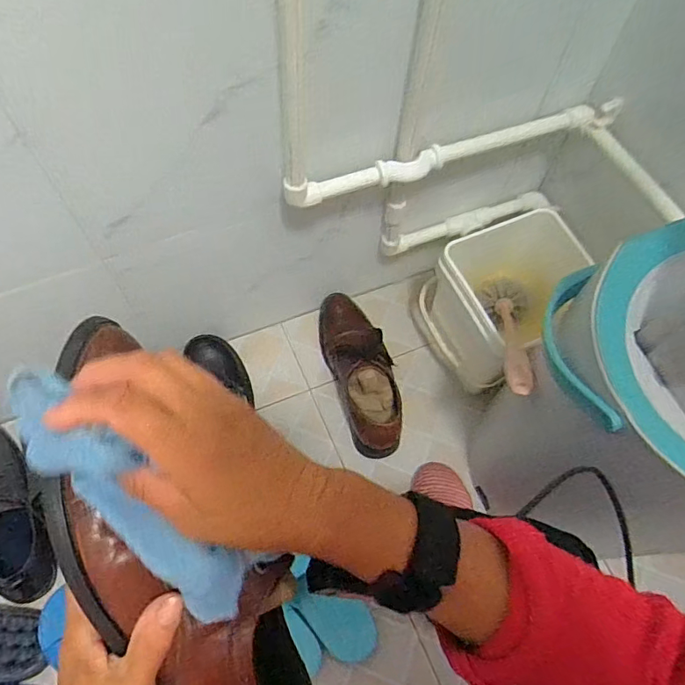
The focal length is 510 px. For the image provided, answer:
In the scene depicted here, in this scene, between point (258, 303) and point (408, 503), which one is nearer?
point (408, 503)

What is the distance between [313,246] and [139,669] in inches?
24.61

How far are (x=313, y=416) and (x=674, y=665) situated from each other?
626 millimetres

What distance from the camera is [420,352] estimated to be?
877 millimetres

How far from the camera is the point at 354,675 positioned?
660 millimetres

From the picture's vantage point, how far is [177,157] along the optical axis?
0.58m

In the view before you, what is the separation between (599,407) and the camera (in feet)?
1.39

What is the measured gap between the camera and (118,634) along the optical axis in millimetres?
256

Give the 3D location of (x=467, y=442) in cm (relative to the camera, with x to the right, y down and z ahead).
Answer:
(19.5, 15.8, 79.9)

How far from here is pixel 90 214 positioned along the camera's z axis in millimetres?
581

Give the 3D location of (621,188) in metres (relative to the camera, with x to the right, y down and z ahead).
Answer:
(0.371, -0.201, 0.729)

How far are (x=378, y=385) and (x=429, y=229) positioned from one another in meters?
0.26

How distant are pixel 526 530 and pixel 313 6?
46.4 cm

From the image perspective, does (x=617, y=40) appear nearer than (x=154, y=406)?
No

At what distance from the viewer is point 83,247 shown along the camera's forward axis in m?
0.60

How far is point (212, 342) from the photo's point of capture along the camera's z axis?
2.646 feet

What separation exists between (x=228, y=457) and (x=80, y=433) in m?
0.07

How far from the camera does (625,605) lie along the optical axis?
10.09 inches

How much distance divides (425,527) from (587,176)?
70.5 cm

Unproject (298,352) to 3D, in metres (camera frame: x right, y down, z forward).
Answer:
(-0.076, 0.020, 0.870)

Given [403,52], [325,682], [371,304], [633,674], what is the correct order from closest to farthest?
[633,674] → [403,52] → [325,682] → [371,304]

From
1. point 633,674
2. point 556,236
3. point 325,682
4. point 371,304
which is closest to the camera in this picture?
point 633,674
